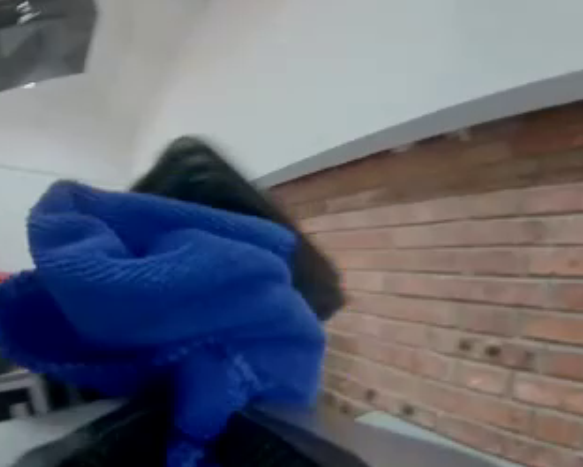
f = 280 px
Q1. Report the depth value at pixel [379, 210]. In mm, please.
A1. approximately 801 millimeters

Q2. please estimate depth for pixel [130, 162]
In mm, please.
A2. approximately 3162 millimeters

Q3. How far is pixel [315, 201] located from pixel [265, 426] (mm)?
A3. approximately 928 millimeters

